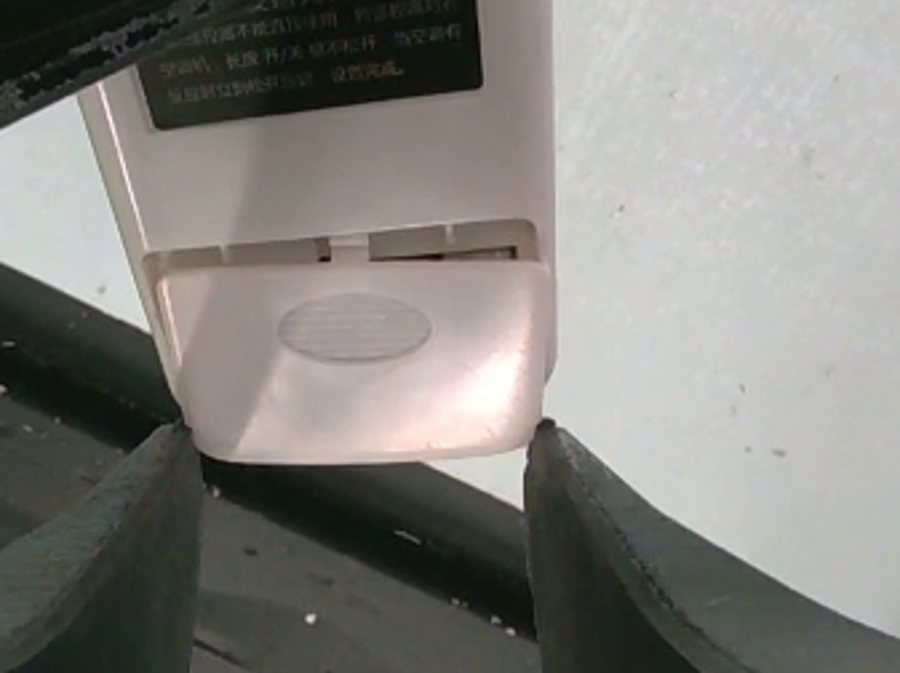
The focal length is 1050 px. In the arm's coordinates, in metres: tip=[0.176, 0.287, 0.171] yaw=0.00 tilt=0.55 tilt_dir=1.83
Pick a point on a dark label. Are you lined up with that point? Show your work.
Dark label: pixel (383, 33)
Where the gripper would land: (366, 444)
Error right in the image ≈ 0.005 m
Error up in the image ≈ 0.058 m
Image right, in the arm's axes = (cos(yaw), sin(yaw)) = (cos(0.00), sin(0.00)) = (1.000, 0.000)
Image up, in the arm's axes = (-sin(yaw), cos(yaw)) = (0.000, 1.000)
Move = error right · image right + error up · image up = 0.005 · (1.000, 0.000) + 0.058 · (0.000, 1.000) = (0.005, 0.058) m
Target = tip + move = (0.176, 0.287) + (0.005, 0.058) = (0.181, 0.345) m
Length of the move = √(0.005² + 0.058²) = 0.058 m
Lined up (within 0.02 m)? 0.058 ≥ 0.02, so no
